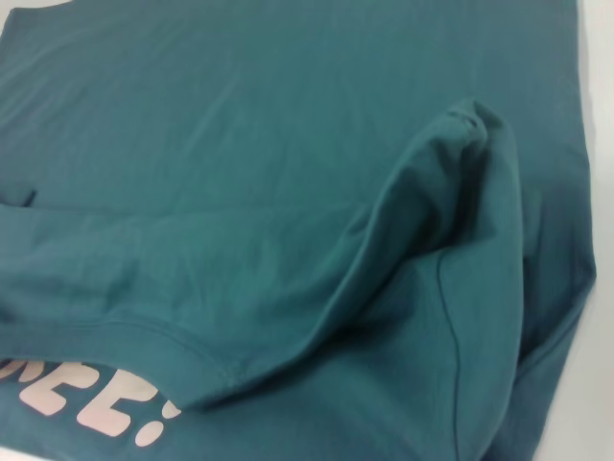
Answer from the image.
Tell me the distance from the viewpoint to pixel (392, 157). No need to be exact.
36 cm.
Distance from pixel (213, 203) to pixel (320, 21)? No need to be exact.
17 cm.
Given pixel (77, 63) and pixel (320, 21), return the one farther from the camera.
Pixel (77, 63).
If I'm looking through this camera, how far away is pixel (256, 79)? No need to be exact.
44 cm.
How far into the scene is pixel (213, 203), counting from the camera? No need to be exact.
39 cm.
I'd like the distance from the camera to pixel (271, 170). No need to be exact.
39 cm.
